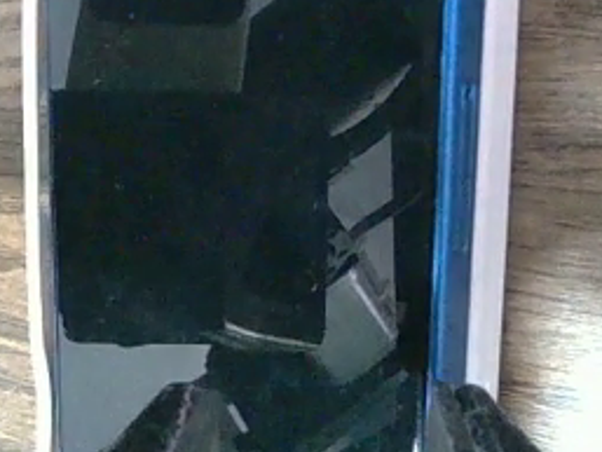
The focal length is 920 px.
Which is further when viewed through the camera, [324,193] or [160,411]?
[324,193]

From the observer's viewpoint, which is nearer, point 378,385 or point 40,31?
point 378,385

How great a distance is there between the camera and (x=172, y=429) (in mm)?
83

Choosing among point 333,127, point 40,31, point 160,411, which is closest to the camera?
point 160,411

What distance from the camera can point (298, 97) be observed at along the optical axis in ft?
0.36

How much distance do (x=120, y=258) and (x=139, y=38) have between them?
0.03 meters

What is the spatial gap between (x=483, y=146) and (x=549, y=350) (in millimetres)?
32

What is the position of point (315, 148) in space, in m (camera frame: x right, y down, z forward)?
(0.002, -0.009, 0.109)

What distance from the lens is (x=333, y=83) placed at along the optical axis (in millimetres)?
106

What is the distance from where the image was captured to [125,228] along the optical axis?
5.08 inches

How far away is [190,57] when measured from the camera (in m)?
0.12

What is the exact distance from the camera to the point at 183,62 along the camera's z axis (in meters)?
0.12

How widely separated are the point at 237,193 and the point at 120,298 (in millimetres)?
29

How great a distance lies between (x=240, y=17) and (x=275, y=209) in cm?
2.4

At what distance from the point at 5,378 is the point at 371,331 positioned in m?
0.10

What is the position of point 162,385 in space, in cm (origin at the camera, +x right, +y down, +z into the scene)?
(-2.0, 2.2, 13.4)

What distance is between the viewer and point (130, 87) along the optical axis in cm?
12.3

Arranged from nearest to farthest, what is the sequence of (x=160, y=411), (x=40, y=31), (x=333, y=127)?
(x=160, y=411)
(x=333, y=127)
(x=40, y=31)

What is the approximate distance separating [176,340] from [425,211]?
44 millimetres

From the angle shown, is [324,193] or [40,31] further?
[40,31]

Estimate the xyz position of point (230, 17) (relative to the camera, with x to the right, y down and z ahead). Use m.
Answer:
(-0.009, -0.026, 0.112)

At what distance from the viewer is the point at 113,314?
0.14m

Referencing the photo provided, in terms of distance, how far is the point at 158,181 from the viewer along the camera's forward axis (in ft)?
0.41
